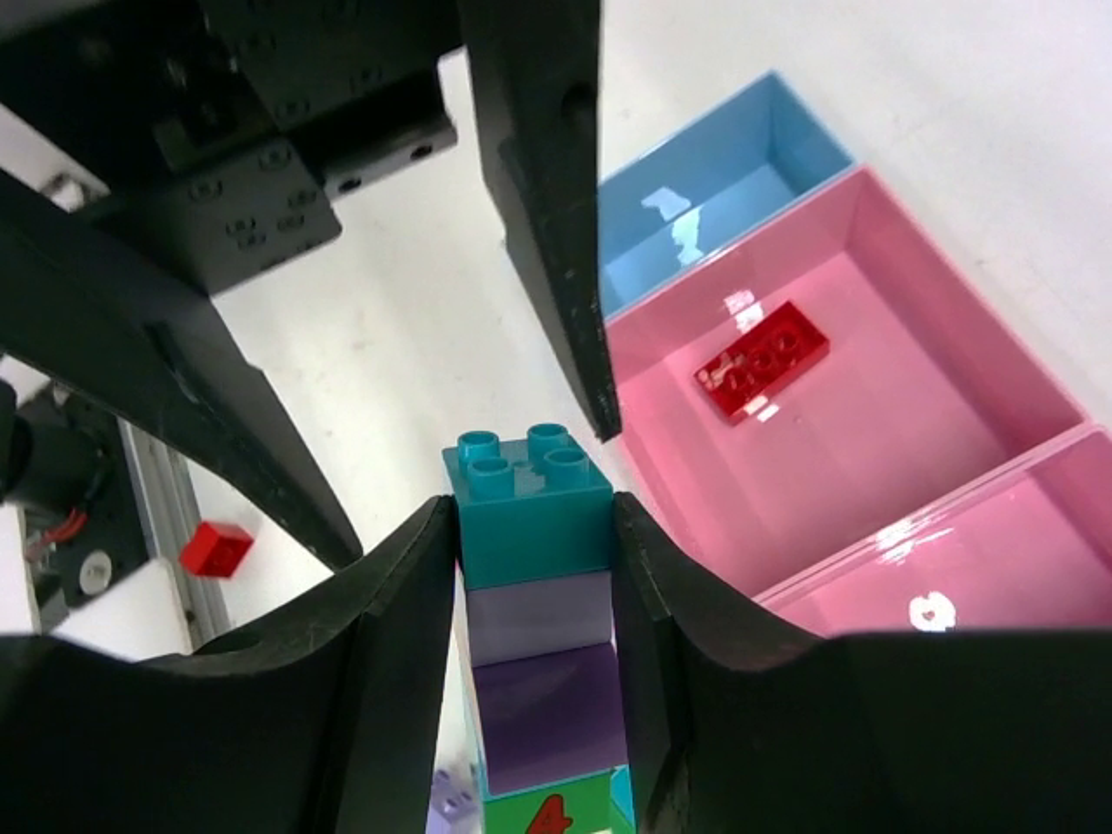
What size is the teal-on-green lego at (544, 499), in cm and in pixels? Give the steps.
Actual size: about 3.0 cm
Edges: (459, 512), (610, 490)
Size in the image = sqrt((610 - 459)^2 + (512 - 490)^2) = 153 px
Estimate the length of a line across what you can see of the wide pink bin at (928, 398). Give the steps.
Actual size: about 17.8 cm
Edges: (648, 492), (973, 294)
Size in the image = sqrt((973 - 648)^2 + (492 - 294)^2) = 381 px
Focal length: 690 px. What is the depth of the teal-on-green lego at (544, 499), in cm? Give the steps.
Distance = focal length * actual size / size in the image = 690 * 3.0 / 153 = 13.5 cm
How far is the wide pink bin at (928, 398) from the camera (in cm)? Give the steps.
Distance = focal length * actual size / size in the image = 690 * 17.8 / 381 = 32.2 cm
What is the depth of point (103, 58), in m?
0.11
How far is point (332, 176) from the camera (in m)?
0.16
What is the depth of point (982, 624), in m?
0.31
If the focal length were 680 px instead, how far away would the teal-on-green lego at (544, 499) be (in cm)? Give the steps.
Distance = focal length * actual size / size in the image = 680 * 3.0 / 153 = 13.3 cm
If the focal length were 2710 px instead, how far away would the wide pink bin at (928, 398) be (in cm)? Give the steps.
Distance = focal length * actual size / size in the image = 2710 * 17.8 / 381 = 126.6 cm
